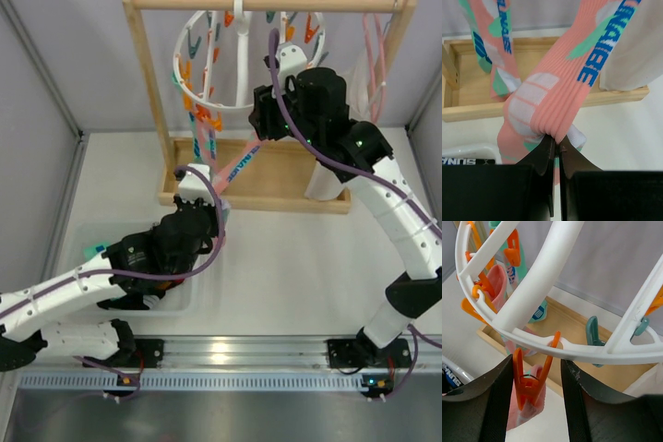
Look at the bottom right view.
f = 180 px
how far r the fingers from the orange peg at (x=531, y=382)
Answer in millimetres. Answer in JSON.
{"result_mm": 21}
